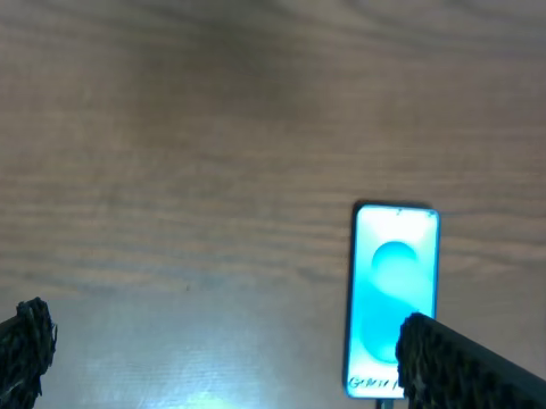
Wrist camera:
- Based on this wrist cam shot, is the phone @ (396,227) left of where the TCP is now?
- No
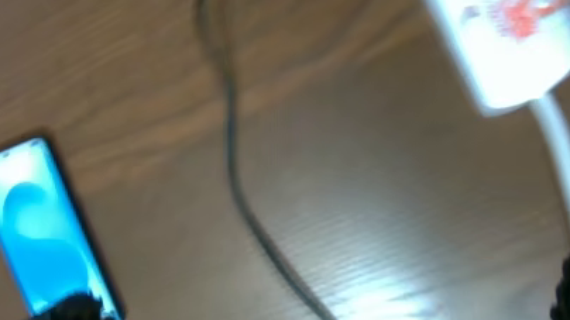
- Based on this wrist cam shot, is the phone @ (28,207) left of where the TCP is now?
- Yes
